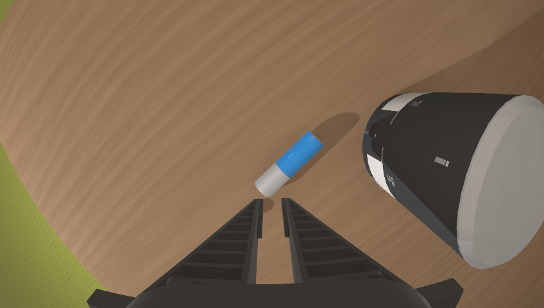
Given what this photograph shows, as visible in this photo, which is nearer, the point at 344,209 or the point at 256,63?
the point at 256,63

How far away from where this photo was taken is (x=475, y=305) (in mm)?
214

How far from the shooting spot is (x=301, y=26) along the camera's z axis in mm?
152

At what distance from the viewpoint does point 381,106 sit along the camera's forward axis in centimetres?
15.4

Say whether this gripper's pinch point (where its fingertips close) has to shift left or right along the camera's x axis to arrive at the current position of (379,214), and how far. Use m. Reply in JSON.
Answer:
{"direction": "right", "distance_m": 0.084}

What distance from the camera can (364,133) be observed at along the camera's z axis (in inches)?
6.32

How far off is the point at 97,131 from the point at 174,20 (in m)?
0.105

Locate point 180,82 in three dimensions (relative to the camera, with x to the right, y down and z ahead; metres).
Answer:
(-0.062, -0.049, 0.159)

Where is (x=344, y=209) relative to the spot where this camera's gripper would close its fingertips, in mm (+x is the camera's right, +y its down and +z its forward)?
(54, 16, 49)

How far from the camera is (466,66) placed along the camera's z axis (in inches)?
6.10

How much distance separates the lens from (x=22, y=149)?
0.168 m

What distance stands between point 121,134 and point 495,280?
446 mm

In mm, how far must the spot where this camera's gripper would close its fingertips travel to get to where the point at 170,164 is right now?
86

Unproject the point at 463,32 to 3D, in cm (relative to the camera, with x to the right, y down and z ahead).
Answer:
(16.0, -10.1, 14.9)

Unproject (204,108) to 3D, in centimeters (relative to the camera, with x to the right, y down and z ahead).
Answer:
(-4.6, -3.1, 16.3)

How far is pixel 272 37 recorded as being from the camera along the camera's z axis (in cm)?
15.3

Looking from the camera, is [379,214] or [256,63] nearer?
[256,63]

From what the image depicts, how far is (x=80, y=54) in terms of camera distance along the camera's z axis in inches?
5.98

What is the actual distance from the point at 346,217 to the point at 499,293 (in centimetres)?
31.6

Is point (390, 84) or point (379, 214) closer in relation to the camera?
point (390, 84)

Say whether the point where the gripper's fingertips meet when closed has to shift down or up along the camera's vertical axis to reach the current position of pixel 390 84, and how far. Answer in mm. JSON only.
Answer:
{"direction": "up", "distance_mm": 74}

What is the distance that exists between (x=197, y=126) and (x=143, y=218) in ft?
0.298

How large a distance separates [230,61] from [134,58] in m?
0.073

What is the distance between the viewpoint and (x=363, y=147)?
0.536 ft

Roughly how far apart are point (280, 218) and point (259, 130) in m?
0.066
